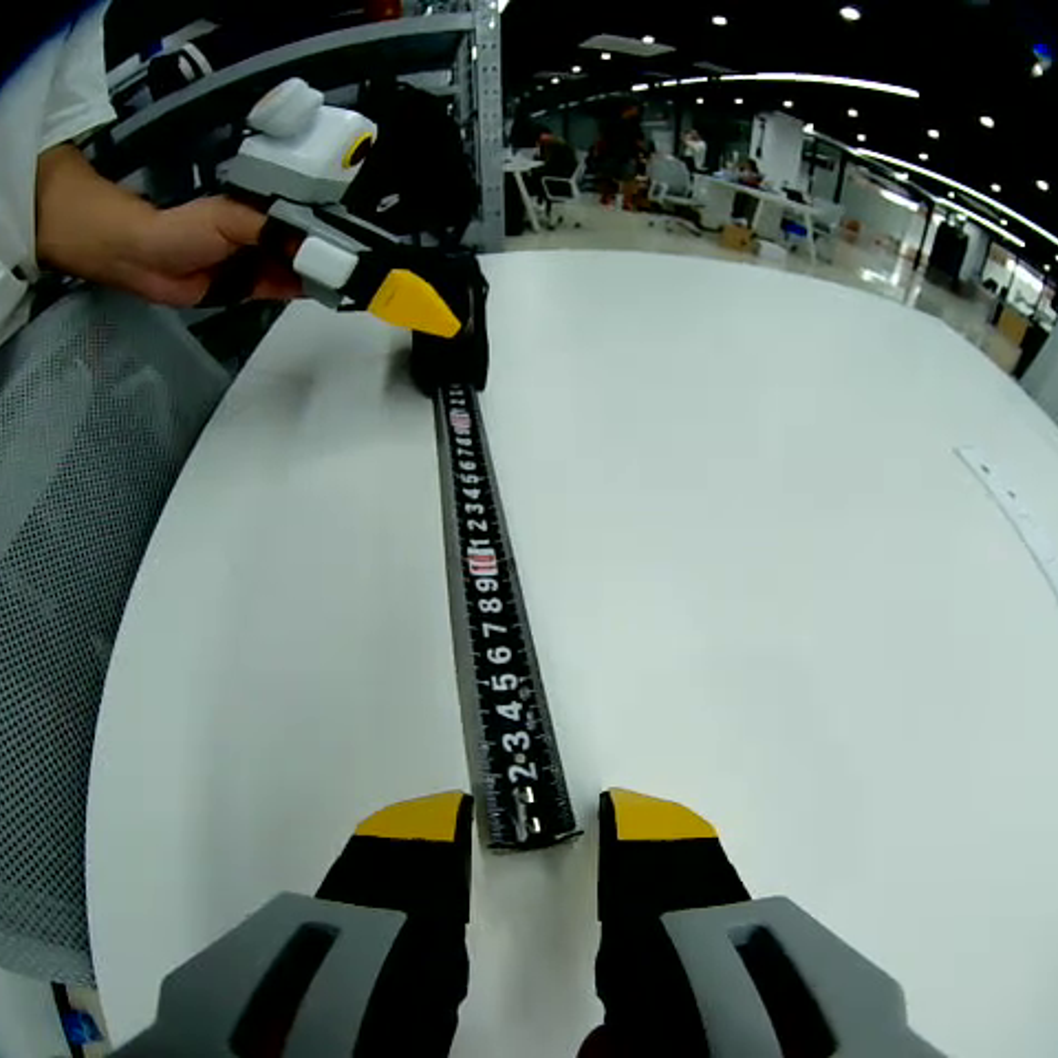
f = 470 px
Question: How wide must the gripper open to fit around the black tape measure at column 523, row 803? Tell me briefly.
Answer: The black tape measure at column 523, row 803: about 2.6 centimeters.

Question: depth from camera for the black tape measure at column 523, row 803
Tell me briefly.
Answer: Close to 12.0 centimeters.

